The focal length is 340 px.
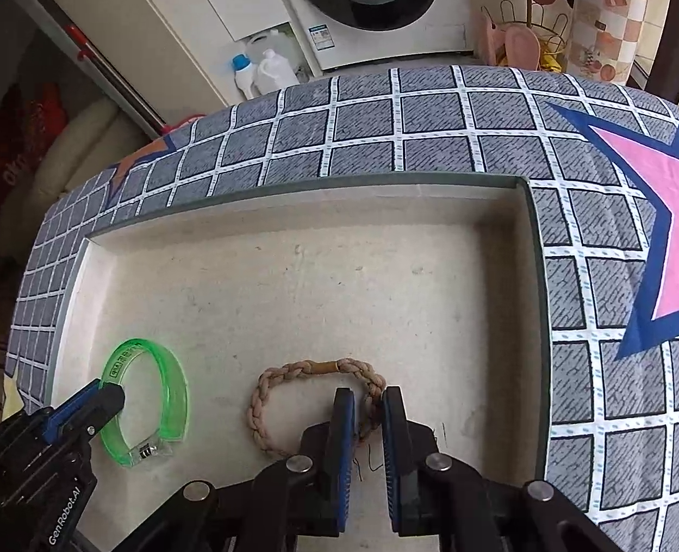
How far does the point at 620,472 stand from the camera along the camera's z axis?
81mm

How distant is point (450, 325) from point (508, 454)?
0.057 m

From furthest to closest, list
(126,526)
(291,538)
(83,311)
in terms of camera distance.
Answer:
1. (83,311)
2. (126,526)
3. (291,538)

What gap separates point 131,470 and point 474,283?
21.9cm

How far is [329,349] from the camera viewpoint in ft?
0.464

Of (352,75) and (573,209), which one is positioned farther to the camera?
(352,75)

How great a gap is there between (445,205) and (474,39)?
1.181 metres

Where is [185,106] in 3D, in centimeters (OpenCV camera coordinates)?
(-52.4, -58.1, 94.1)

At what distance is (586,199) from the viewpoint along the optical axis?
133 millimetres

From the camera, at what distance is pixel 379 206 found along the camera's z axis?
0.147 meters

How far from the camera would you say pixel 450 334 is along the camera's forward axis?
12.8 centimetres

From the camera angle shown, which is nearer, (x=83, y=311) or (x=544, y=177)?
(x=544, y=177)

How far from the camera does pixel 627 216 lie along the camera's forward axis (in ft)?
0.403

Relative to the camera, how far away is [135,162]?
0.279 m

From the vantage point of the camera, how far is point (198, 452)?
0.141 metres

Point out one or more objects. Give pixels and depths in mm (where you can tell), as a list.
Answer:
- braided bracelet [285, 374]
- checked cloth [429, 122]: 181 mm

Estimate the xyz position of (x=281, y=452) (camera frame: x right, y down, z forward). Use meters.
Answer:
(-0.026, 0.073, 0.125)
